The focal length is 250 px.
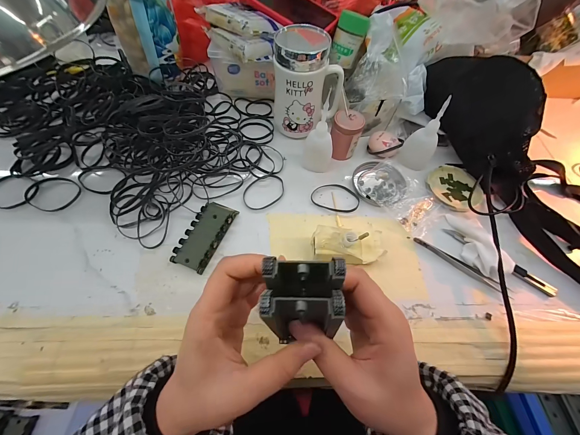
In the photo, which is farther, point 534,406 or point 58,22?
point 534,406

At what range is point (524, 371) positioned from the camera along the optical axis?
25.6 cm

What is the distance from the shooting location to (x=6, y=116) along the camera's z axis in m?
0.40

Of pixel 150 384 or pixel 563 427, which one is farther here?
pixel 563 427

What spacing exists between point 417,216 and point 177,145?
1.204 feet

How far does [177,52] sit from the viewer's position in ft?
1.42

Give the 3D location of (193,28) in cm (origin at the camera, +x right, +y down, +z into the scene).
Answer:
(-18.4, -35.9, 46.7)

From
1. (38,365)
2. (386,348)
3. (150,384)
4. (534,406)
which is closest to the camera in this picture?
(386,348)

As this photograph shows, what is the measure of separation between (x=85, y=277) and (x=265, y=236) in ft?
0.72

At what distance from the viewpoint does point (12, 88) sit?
432 mm

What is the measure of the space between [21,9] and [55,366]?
1.112 ft

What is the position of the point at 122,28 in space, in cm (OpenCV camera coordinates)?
(-26.1, -29.4, 38.2)

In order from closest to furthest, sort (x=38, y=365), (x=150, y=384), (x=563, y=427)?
(x=150, y=384), (x=38, y=365), (x=563, y=427)

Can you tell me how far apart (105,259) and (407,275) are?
0.38 metres

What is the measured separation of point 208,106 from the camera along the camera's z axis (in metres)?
0.45

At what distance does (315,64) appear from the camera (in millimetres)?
329

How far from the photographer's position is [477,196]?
1.206ft

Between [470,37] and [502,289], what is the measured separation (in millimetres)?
367

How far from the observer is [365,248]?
291 mm

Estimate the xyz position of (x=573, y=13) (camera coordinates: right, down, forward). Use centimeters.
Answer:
(49.4, -35.5, 42.7)

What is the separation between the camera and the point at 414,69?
412 millimetres

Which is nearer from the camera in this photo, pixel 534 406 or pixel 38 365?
pixel 38 365

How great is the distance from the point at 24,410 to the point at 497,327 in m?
0.72
